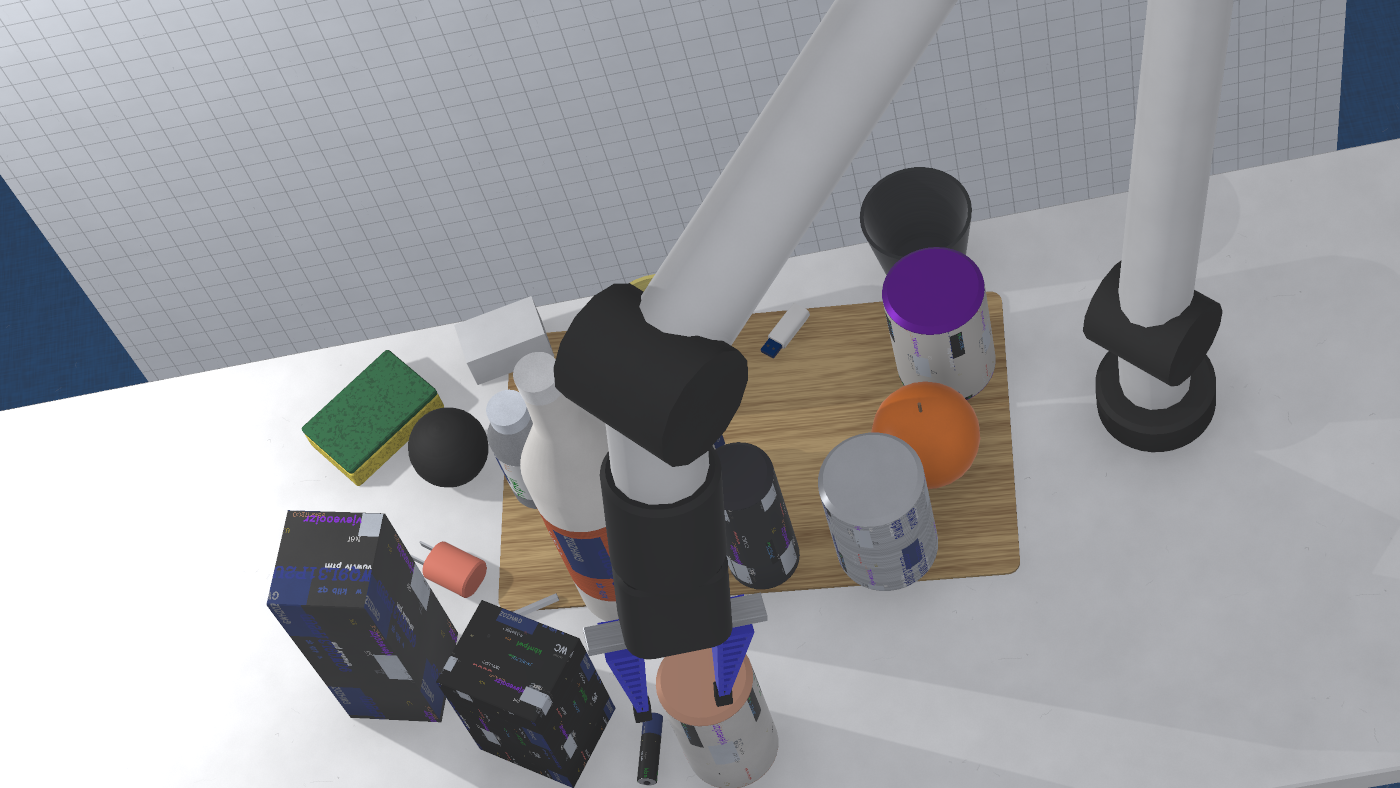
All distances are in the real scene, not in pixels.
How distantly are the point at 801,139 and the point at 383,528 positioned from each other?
1.925 ft

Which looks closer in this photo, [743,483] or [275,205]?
[743,483]

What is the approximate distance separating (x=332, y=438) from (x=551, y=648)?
324 millimetres

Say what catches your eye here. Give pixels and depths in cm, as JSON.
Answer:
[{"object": "charger", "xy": [453, 568], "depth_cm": 188.4}, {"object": "box", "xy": [362, 614], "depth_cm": 169.3}]

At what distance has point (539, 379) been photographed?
5.315 feet

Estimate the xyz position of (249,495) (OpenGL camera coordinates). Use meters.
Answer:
(-0.349, -0.079, -1.977)

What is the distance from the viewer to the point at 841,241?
2.571 meters

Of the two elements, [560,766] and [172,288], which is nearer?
[560,766]

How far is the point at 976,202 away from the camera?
2.540 metres

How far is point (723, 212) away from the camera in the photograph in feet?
4.077

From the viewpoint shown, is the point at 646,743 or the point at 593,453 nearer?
the point at 593,453

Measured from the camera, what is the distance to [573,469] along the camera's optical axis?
1.683 m

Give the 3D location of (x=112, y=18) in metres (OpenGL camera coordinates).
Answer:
(-0.499, 0.319, -2.163)

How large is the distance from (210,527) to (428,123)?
0.523m

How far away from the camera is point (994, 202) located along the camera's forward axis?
254.3cm

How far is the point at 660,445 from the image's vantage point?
4.050 feet

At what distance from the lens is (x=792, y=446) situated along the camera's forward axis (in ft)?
6.268

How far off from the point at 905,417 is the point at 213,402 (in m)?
0.571
